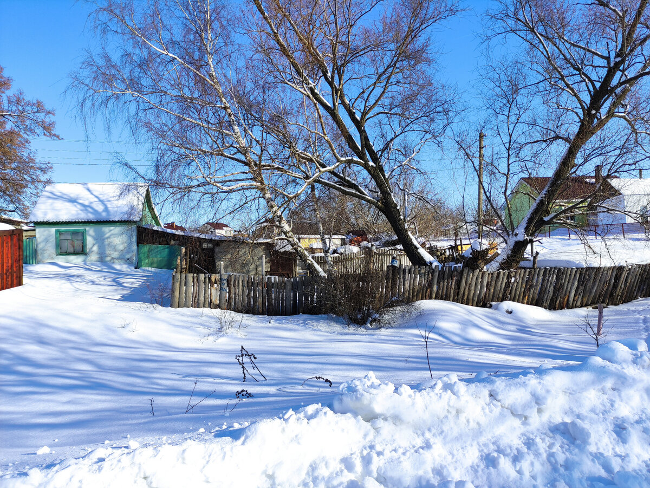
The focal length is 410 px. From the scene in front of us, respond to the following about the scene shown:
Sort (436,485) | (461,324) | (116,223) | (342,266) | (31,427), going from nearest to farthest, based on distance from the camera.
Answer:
(436,485) < (31,427) < (461,324) < (342,266) < (116,223)

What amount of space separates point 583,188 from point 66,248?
2345 cm

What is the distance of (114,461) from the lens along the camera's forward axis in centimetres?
232

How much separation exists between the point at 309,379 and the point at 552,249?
23654 millimetres

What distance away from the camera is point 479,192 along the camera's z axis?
632 inches

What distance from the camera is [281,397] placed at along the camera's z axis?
4.28 m

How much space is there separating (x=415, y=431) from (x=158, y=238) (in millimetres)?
22003

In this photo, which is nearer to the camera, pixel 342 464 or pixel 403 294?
pixel 342 464

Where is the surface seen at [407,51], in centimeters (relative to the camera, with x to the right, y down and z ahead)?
(202, -472, 1006)

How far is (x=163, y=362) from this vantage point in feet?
20.9

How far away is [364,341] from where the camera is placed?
7.39 metres

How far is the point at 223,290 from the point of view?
1045 centimetres

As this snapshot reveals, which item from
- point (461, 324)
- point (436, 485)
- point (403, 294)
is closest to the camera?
point (436, 485)

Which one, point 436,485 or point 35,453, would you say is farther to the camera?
point 35,453

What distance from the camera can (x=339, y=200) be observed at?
13.8 m

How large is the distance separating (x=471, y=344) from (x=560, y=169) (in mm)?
6687

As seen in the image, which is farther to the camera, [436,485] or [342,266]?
[342,266]

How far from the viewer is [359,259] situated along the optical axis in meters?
9.83

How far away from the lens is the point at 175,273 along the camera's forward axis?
10539mm

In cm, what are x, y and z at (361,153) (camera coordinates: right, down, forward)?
(101, -249, 1131)

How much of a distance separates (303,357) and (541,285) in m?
7.91

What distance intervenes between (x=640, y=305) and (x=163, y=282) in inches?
644

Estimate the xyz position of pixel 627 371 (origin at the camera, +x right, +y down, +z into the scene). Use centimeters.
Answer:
(256, 108, 347)
